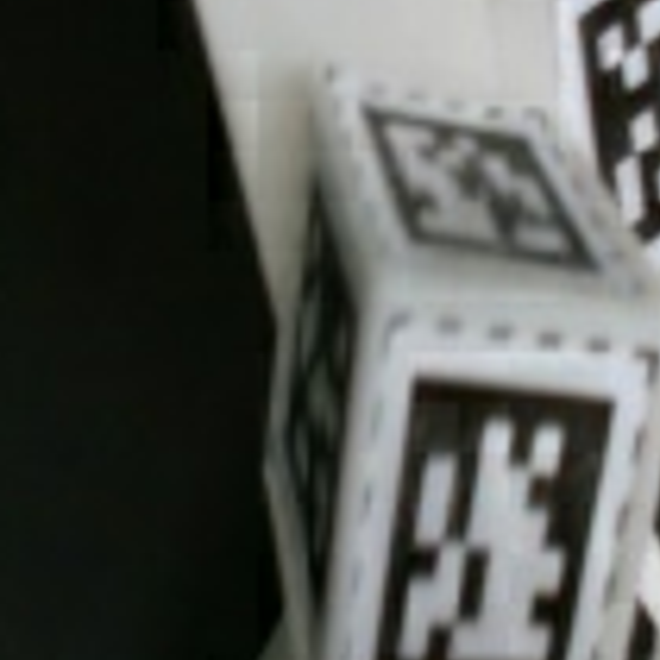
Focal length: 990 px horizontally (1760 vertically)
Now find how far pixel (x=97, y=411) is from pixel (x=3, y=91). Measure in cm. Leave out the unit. 4.7
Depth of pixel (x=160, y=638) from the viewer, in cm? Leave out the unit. 24.9
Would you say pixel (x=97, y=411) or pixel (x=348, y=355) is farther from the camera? pixel (x=97, y=411)
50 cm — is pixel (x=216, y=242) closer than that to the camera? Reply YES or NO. YES
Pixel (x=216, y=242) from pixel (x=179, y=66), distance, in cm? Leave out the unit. 2.5
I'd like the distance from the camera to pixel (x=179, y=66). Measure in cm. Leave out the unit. 21.3
